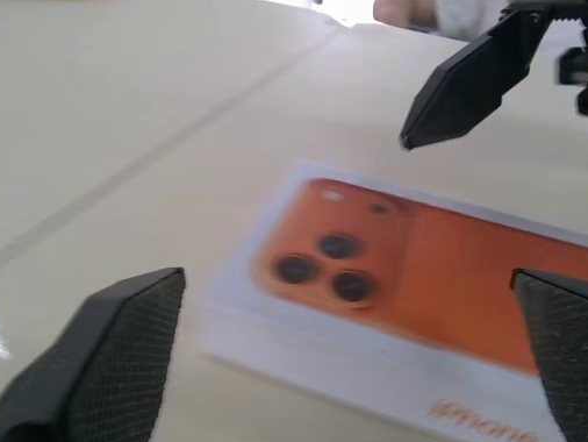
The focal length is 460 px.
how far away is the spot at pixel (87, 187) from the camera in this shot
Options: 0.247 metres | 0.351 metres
0.247 metres

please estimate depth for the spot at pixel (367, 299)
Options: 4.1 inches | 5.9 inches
5.9 inches

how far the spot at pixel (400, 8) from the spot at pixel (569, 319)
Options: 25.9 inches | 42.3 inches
42.3 inches

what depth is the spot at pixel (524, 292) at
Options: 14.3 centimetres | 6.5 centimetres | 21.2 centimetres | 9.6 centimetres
9.6 centimetres

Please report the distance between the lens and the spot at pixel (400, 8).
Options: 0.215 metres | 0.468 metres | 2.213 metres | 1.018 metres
1.018 metres

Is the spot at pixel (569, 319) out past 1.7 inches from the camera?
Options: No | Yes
Yes

